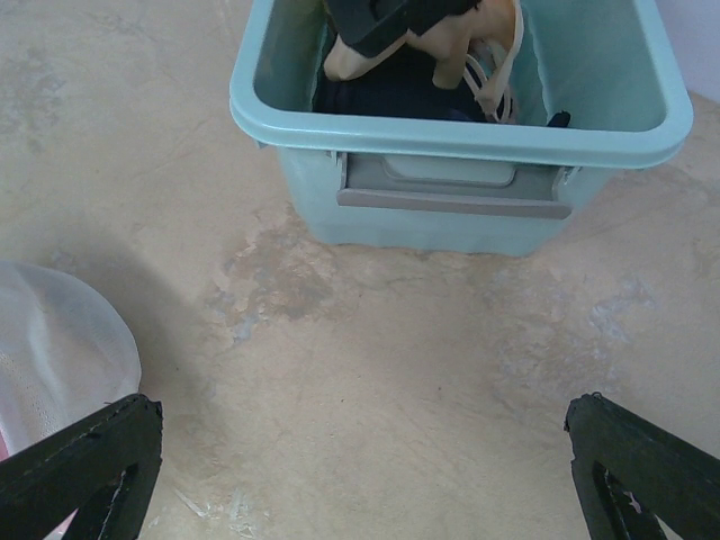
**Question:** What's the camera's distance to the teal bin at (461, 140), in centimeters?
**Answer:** 19.1 centimeters

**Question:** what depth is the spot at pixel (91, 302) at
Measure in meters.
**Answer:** 0.281 meters

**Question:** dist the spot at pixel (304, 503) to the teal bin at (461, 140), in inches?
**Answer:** 8.5 inches

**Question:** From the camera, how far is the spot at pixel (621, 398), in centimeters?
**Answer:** 28.2 centimeters

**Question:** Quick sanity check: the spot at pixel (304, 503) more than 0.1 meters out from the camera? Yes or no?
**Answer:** yes

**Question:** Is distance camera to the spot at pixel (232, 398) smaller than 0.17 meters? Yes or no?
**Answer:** no

